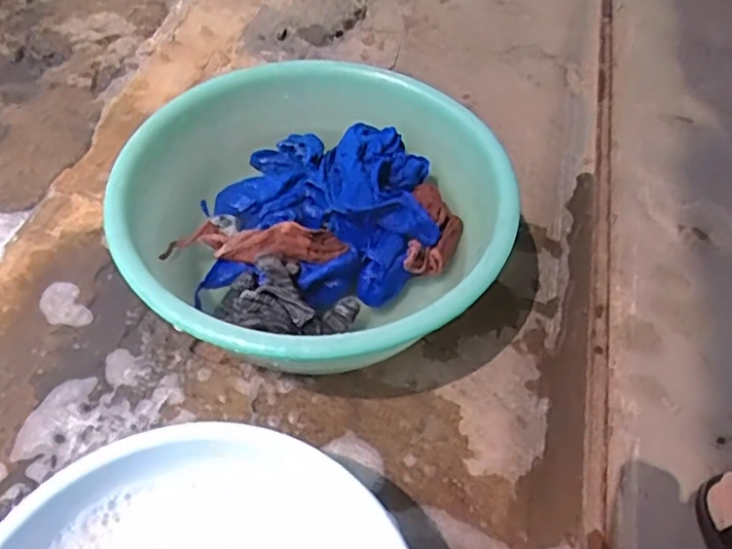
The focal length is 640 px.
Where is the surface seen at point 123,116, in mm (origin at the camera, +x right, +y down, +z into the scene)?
(-298, -194, 790)

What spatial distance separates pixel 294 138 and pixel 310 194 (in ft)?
0.26

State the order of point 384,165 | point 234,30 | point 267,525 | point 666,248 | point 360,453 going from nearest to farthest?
point 267,525, point 360,453, point 384,165, point 666,248, point 234,30

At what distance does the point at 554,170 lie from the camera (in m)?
0.78

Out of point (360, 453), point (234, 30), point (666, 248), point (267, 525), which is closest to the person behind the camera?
point (267, 525)

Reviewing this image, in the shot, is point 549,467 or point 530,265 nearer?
point 549,467

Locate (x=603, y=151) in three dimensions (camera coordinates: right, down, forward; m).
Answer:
(0.295, -0.153, 0.799)

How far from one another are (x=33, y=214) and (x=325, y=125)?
332 millimetres

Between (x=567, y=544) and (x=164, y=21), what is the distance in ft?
2.78

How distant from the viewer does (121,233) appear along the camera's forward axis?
522mm

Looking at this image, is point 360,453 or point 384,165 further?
point 384,165

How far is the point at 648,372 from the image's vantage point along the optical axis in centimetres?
62.7

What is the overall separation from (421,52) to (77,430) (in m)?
0.66

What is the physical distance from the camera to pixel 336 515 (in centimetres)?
43.4

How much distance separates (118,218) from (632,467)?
1.608 feet

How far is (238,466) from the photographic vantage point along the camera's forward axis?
454 mm

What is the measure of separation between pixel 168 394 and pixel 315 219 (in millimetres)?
216

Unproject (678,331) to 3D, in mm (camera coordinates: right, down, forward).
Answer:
(322, 59, 661)

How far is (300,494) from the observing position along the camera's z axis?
0.45 m

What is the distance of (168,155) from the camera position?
0.62 m

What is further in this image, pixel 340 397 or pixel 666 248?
pixel 666 248

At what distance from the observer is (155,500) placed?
45.6cm

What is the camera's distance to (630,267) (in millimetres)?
700
